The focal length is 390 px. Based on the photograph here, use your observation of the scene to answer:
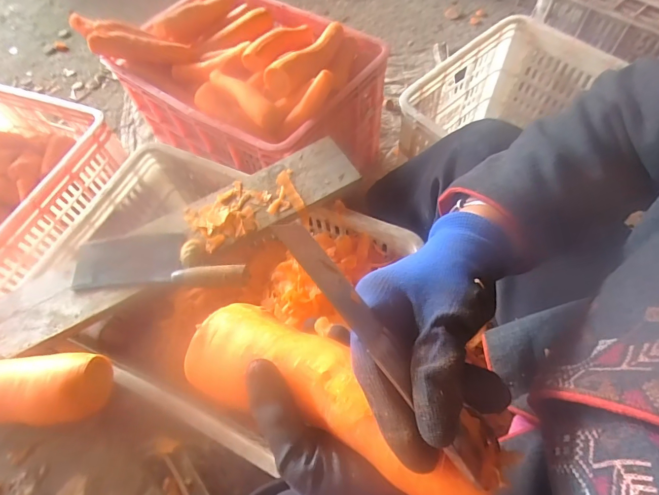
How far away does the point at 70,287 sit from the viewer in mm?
533

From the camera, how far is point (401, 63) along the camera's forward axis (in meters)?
1.166

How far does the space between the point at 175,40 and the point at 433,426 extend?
93.5 cm

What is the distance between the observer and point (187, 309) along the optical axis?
63.9cm

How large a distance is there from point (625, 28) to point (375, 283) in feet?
3.032

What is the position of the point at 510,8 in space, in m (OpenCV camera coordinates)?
(0.603, -0.793, 1.283)

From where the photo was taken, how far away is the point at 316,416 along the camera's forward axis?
23.9cm

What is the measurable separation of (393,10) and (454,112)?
2.190 ft

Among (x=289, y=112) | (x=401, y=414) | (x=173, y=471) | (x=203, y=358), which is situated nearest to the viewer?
(x=401, y=414)

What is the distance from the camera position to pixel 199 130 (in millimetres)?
717

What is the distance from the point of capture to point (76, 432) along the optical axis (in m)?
0.458

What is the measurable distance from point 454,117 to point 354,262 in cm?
48.1

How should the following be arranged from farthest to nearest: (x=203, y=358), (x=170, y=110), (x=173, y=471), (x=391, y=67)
(x=391, y=67)
(x=170, y=110)
(x=173, y=471)
(x=203, y=358)

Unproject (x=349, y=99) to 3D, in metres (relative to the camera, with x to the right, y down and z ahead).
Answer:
(0.037, -0.274, 0.713)

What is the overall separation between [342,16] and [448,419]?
1422mm

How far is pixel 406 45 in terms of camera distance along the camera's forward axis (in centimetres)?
120.3

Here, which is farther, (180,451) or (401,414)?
(180,451)

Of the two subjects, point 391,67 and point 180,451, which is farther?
point 391,67

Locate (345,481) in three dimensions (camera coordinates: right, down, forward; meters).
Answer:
(0.010, 0.135, 0.223)

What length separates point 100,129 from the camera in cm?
71.6

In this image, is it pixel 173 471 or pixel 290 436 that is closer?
pixel 290 436

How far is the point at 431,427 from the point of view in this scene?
0.186m

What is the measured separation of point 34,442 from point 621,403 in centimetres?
57.2
